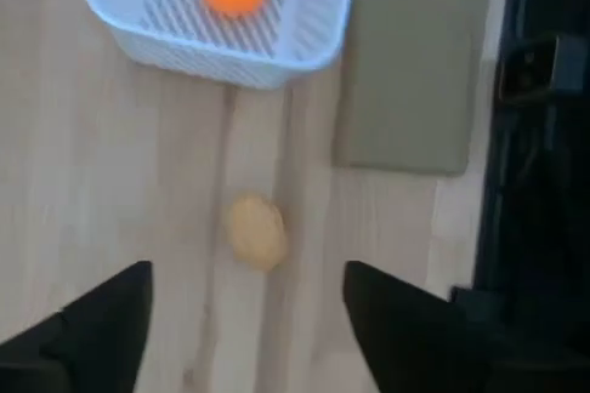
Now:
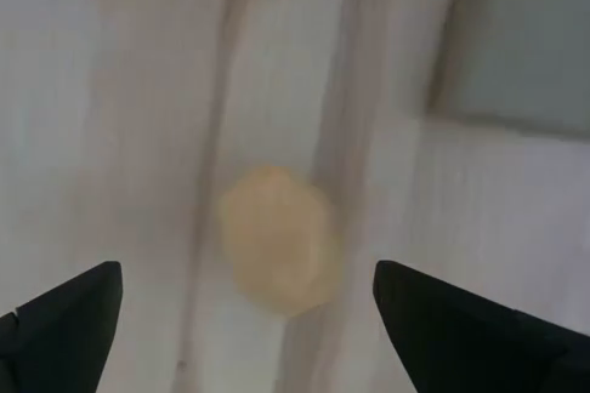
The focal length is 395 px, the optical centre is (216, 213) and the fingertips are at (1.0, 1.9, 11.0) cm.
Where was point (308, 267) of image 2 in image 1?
[272, 240]
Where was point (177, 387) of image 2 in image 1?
[204, 322]
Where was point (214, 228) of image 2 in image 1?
[221, 230]
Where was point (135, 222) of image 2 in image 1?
[178, 229]
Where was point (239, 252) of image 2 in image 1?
[236, 238]
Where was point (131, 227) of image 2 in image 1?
[177, 232]
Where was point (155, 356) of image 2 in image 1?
[191, 303]
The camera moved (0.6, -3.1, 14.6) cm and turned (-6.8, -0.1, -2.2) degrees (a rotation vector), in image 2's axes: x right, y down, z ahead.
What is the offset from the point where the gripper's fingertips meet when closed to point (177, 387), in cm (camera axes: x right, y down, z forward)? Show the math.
In image 1: (204, 322)
Lens distortion: small
Corrected for the turn = (204, 322) rotated by (6.8, 0.1, 2.2) degrees = (202, 272)
Shift in y = 272 − 387 = -115 px
Pixels from centre = 272 − 213 = 59 px
Depth = (focal length × move down − pixels from centre × move ahead) ÷ shift = (395 × (-3.1) − 59 × 14.6) ÷ (-115) = (-1224.5 − 861.4) ÷ (-115) = -2085.9 ÷ (-115) = 18.1 cm
Right of the camera = (x − centre x) × depth ÷ focal length = (177 − 216) × 18.1 ÷ 395 = -1.8 cm
Down from the camera = (y − centre y) × depth ÷ focal length = (387 − 213) × 18.1 ÷ 395 = 8.0 cm
From the fingertips = (right, down, depth) − fingertips = (-1.8, 8.0, 18.1) − (1.0, 1.9, 11.0) = (-2.8, 6.1, 7.1) cm
Would the fingertips close on that exact spot? no
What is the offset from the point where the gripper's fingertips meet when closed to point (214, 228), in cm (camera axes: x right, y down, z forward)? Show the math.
In image 1: (221, 230)
Lens distortion: small
Corrected for the turn = (221, 230) rotated by (6.8, 0.1, 2.2) degrees = (222, 183)
Shift in y = 183 − 228 = -45 px
Pixels from centre = 183 − 213 = -30 px
Depth = (focal length × move down − pixels from centre × move ahead) ÷ shift = (395 × (-3.1) − (-30) × 14.6) ÷ (-45) = (-1224.5 − (-438)) ÷ (-45) = -786.5 ÷ (-45) = 17.5 cm
Right of the camera = (x − centre x) × depth ÷ focal length = (214 − 216) × 17.5 ÷ 395 = -0.1 cm
Down from the camera = (y − centre y) × depth ÷ focal length = (228 − 213) × 17.5 ÷ 395 = 0.7 cm
From the fingertips = (right, down, depth) − fingertips = (-0.1, 0.7, 17.5) − (1.0, 1.9, 11.0) = (-1.1, -1.2, 6.5) cm
Would the fingertips close on that exact spot? no
